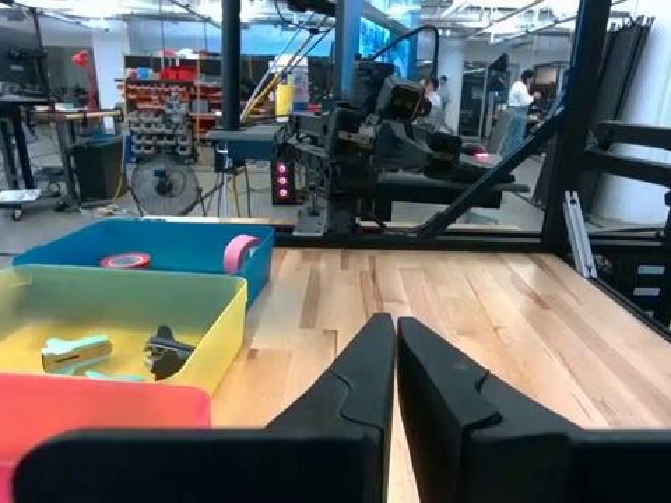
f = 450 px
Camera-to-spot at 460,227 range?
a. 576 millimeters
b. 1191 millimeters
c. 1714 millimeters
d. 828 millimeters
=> a. 576 millimeters
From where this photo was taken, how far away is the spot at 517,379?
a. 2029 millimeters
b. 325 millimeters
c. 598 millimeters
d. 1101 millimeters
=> b. 325 millimeters
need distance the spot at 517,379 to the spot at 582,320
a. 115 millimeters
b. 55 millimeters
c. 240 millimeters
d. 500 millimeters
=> a. 115 millimeters
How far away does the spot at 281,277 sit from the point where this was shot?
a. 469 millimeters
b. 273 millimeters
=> a. 469 millimeters
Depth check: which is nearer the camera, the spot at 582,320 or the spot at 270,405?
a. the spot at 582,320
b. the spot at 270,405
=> b. the spot at 270,405
